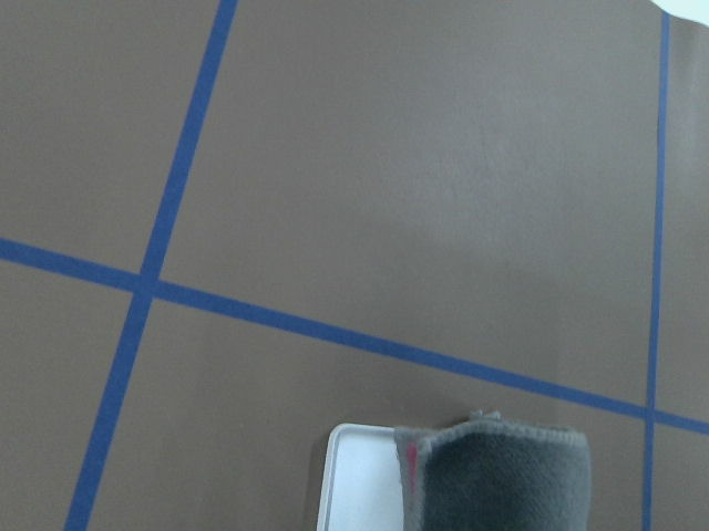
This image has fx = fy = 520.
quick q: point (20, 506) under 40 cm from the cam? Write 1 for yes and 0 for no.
1
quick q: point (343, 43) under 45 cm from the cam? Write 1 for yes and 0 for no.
1
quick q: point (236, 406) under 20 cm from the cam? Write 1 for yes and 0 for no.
0
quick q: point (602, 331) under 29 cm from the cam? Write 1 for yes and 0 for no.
0
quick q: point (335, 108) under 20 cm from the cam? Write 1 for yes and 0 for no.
0
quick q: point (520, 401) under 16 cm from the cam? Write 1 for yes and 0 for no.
0
